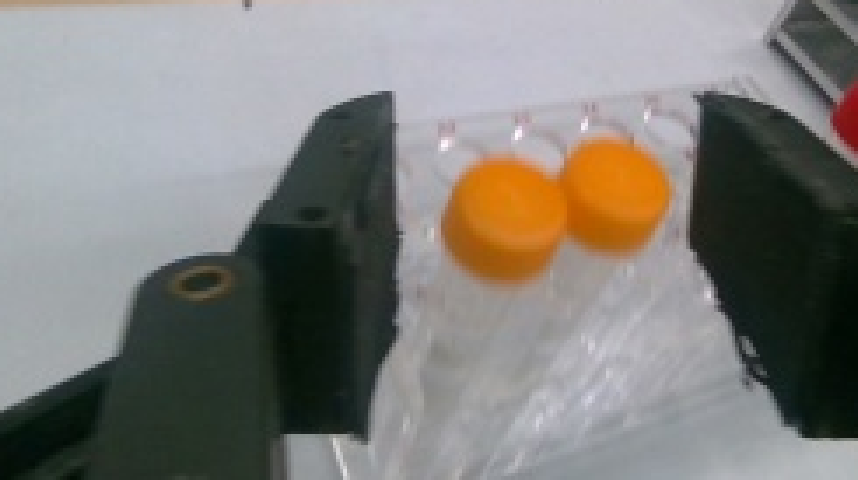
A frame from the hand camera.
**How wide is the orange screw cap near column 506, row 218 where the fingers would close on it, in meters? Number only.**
0.019

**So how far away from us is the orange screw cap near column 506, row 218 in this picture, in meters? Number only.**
0.130

